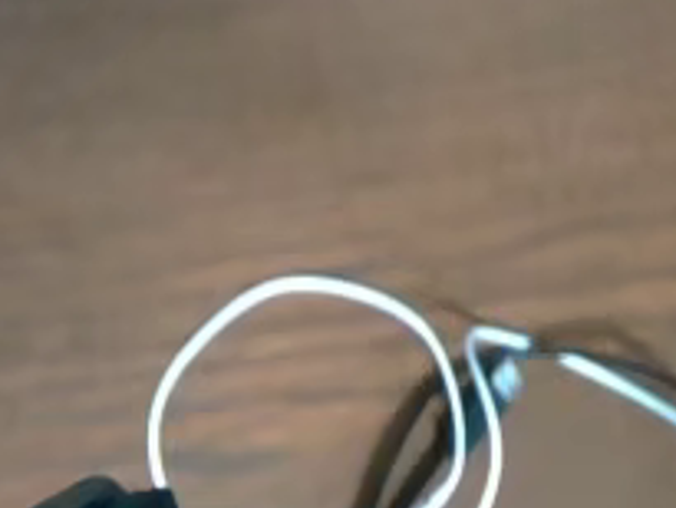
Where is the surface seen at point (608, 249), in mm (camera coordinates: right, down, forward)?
(118, -1, 462)

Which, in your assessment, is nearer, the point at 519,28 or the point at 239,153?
the point at 239,153

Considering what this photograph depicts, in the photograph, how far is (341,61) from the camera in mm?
452

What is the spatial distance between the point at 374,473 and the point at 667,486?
12.6cm

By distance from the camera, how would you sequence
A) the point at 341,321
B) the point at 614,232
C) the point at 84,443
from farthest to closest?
the point at 614,232, the point at 341,321, the point at 84,443

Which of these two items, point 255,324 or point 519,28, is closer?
point 255,324

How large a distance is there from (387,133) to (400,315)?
7.6 cm

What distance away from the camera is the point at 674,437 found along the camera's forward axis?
0.45 meters

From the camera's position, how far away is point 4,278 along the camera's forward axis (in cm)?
40.0

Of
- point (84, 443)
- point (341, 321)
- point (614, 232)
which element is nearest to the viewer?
point (84, 443)

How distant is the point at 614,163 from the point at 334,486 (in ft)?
0.61

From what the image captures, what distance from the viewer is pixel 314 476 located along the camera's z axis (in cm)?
40.7

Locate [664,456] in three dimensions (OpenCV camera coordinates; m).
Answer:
(0.136, 0.087, 0.443)

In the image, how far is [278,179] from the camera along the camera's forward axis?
1.420 ft

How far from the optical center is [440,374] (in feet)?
1.40

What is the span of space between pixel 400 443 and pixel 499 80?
0.534 ft

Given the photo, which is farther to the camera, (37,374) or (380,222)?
(380,222)

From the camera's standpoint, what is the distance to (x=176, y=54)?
1.430 ft

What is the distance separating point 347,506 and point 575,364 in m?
0.11

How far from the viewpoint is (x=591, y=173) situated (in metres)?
0.47

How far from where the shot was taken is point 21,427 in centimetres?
38.9

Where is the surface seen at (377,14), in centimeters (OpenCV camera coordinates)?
(1.7, -10.2, 46.3)

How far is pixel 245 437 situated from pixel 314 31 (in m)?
0.16
